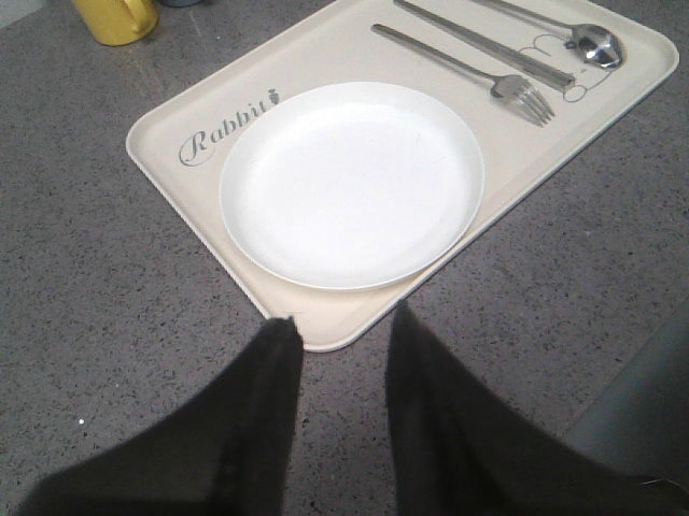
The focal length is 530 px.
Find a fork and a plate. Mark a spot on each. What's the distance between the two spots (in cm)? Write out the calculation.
Fork: pixel (512, 88), depth: about 41.6 cm
Plate: pixel (352, 185), depth: about 38.1 cm
Difference across the image: about 14.9 cm
Depth difference = 41.6 - 38.1 = 3.5 cm
Total distance = sqrt(difference across the image^2 + depth difference^2) = sqrt(14.9^2 + 3.5^2) = 15.3 cm
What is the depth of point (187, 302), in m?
0.35
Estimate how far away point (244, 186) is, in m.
0.39
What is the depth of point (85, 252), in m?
0.38
